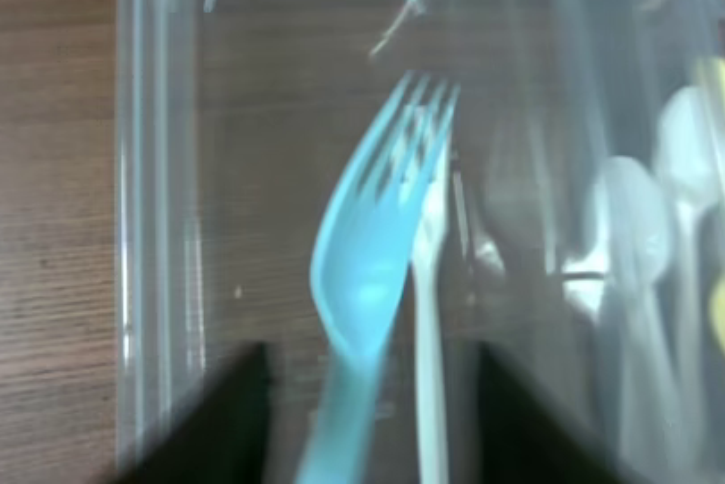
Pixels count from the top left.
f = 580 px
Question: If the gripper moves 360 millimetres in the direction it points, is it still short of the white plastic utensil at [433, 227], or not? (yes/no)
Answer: No.

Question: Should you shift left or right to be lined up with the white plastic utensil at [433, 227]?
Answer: Right.

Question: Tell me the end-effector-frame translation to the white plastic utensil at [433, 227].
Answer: Right by 25 millimetres, down by 64 millimetres, forward by 145 millimetres.

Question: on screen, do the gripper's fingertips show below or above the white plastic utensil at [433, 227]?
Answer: Below.

